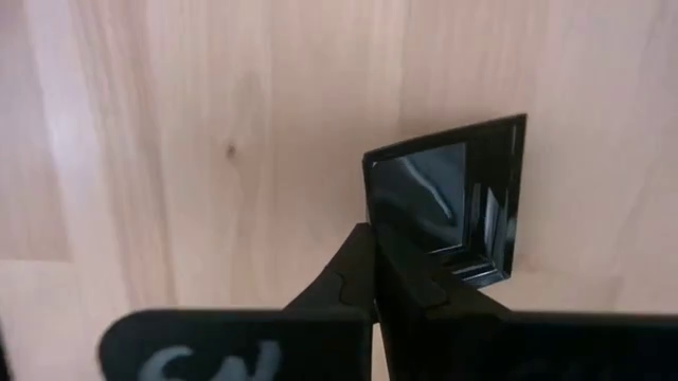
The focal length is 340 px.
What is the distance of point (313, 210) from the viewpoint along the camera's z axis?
0.131 m

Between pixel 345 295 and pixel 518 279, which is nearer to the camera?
pixel 345 295

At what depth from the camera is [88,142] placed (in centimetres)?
13.5

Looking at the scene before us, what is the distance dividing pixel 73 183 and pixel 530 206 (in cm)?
17.7

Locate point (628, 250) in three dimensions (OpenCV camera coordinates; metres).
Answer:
(0.105, 0.022, 0.124)

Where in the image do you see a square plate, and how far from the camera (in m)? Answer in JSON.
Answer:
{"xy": [445, 196], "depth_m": 0.118}

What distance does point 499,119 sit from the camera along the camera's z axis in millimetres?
115

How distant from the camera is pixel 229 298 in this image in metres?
0.141

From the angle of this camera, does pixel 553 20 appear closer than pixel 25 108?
Yes

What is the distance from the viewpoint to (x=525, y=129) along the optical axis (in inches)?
4.69

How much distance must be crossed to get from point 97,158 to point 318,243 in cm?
9.3

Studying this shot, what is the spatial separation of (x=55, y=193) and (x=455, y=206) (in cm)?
15.7

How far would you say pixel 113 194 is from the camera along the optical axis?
138 millimetres

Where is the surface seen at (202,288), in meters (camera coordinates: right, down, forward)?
(-0.055, 0.041, 0.141)

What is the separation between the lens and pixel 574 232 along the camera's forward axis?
0.124 m

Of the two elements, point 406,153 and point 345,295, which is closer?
point 345,295

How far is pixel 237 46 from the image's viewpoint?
0.123 m

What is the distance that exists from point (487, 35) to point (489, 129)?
3.1cm
